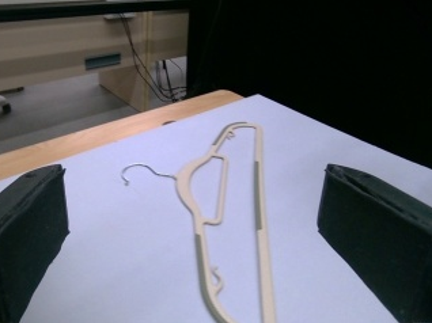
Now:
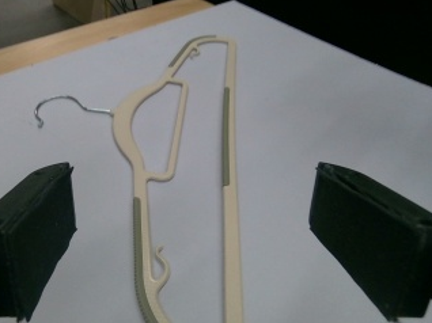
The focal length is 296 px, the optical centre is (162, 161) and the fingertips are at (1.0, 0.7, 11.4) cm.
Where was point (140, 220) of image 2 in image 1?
[201, 248]
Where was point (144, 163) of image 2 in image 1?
[200, 212]
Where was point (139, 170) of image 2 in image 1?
[197, 216]
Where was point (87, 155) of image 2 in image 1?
[160, 206]
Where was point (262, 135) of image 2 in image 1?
[285, 196]
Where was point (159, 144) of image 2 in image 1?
[210, 200]
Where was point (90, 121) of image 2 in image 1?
[160, 182]
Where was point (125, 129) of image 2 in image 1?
[185, 188]
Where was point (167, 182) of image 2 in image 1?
[218, 226]
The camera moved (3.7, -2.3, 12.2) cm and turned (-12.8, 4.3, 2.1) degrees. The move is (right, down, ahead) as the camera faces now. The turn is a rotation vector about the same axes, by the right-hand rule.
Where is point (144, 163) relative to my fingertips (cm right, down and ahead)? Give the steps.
Match in image 1: (200, 212)
Lens distortion: small
Corrected for the turn = (200, 212) rotated by (12.8, -4.3, -2.1) degrees = (178, 144)
Shift in x = 178 - 144 = 34 px
Pixels from centre = 178 - 162 = 16 px
Depth = (focal length · move right - pixels from centre · move ahead) / shift = (296 · 3.7 - 16 · 12.2) / 34 = (1095.2 - 195.2) / 34 = 900 / 34 = 26.5 cm
Right of the camera = (x - centre x) · depth / focal length = (144 - 162) · 26.5 / 296 = -1.6 cm
Down from the camera = (y - centre y) · depth / focal length = (163 - 161) · 26.5 / 296 = 0.2 cm
Offset = (right, down, depth) - fingertips = (-1.6, 0.2, 26.5) - (1.0, 0.7, 11.4) = (-2.6, -0.5, 15.1) cm
Would closing now pinch that exact spot? no
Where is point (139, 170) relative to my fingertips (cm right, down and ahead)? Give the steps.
Match in image 1: (197, 216)
Lens distortion: small
Corrected for the turn = (197, 216) rotated by (12.8, -4.3, -2.1) degrees = (175, 148)
Shift in x = 175 - 139 = 36 px
Pixels from centre = 175 - 162 = 13 px
Depth = (focal length · move right - pixels from centre · move ahead) / shift = (296 · 3.7 - 13 · 12.2) / 36 = (1095.2 - 158.6) / 36 = 936.6 / 36 = 26.0 cm
Right of the camera = (x - centre x) · depth / focal length = (139 - 162) · 26.0 / 296 = -2.0 cm
Down from the camera = (y - centre y) · depth / focal length = (170 - 161) · 26.0 / 296 = 0.8 cm
Offset = (right, down, depth) - fingertips = (-2.0, 0.8, 26.0) - (1.0, 0.7, 11.4) = (-3.0, 0.1, 14.6) cm
Would closing now pinch that exact spot? no
